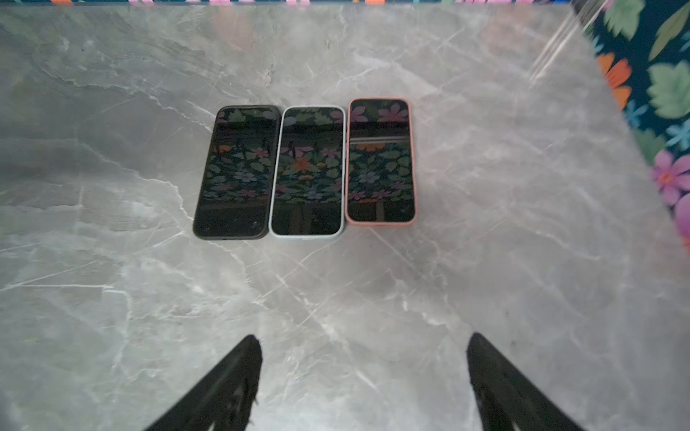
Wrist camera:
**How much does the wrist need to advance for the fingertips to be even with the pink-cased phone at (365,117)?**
approximately 23.5 cm

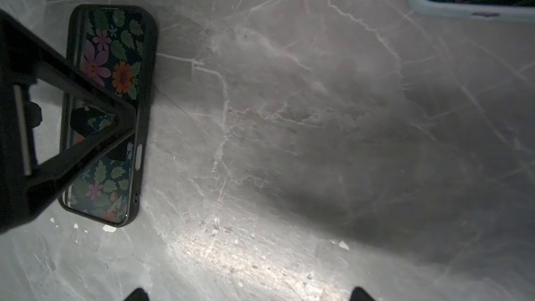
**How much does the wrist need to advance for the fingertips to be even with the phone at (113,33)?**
approximately 13.6 cm

